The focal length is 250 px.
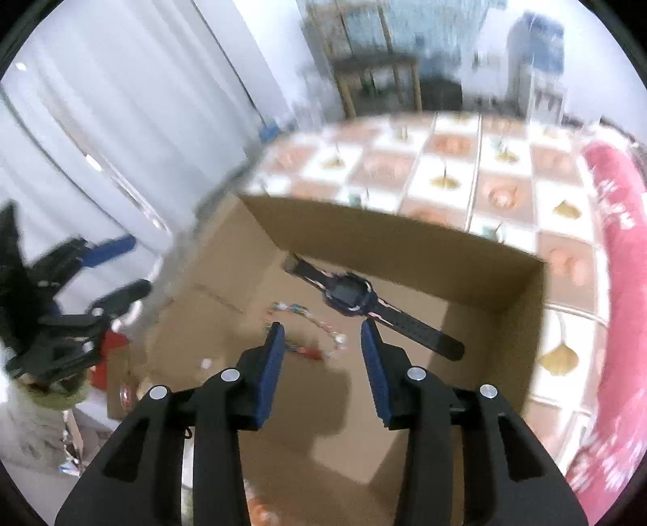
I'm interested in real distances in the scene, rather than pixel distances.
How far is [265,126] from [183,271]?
1.672 metres

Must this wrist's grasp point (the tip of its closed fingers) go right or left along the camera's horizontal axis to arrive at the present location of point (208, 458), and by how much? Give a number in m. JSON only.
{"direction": "left", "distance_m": 0.029}

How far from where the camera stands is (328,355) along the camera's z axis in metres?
0.261

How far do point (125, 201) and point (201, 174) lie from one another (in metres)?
0.473

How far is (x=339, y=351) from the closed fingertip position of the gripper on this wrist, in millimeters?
143

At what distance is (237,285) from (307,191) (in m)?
0.203

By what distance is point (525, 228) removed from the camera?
237 mm

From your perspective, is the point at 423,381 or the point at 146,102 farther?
the point at 146,102

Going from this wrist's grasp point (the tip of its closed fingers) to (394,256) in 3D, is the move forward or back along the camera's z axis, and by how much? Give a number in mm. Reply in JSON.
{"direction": "forward", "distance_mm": 103}

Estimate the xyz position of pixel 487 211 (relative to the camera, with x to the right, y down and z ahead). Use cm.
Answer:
(22.1, -7.5, 27.2)

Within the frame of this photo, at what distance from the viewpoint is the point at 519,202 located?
0.255 meters

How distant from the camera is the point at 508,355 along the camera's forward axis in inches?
5.48

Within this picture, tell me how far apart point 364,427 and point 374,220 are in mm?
200

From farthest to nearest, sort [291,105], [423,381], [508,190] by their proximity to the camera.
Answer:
[291,105] > [508,190] > [423,381]

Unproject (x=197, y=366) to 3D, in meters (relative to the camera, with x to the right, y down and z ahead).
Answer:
(-0.147, 0.117, 0.253)

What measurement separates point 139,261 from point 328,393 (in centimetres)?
132.7

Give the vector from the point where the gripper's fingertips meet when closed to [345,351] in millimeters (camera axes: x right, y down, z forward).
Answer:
(25, 54, 129)

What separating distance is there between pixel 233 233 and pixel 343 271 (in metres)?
0.138

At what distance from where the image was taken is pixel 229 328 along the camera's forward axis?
0.955 ft

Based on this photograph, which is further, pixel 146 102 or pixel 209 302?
pixel 146 102

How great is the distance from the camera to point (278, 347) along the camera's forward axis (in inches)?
4.04

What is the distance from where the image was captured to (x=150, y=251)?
3.769 feet

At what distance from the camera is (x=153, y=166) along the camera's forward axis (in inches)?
38.66

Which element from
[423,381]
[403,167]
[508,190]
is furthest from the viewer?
[403,167]

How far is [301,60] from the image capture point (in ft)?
4.053

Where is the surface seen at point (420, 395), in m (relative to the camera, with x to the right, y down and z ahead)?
(0.031, 0.040, 0.066)
